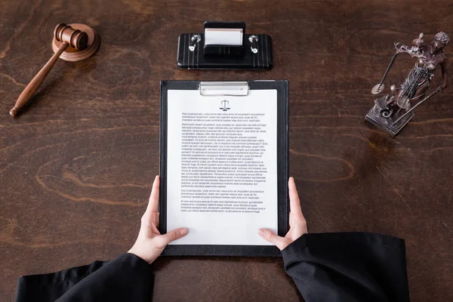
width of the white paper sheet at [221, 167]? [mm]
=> 209mm.
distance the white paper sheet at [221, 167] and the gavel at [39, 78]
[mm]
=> 420mm.
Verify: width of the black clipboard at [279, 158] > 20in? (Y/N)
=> N.
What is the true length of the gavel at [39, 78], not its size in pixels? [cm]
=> 22cm.
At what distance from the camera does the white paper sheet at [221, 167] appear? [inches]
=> 44in.
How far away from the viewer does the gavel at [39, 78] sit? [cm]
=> 118cm.
